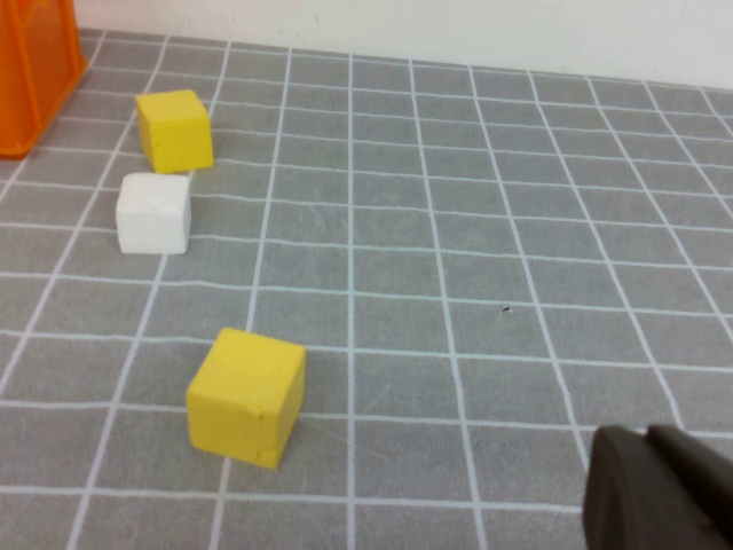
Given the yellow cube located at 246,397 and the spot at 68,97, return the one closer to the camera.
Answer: yellow cube located at 246,397
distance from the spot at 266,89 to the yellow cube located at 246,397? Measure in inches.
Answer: 12.6
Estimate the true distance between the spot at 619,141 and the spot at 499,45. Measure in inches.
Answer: 5.4
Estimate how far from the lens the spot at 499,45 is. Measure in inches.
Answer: 22.7
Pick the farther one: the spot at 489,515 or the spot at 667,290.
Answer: spot at 667,290
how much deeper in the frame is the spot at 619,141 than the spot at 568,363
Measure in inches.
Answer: 7.1
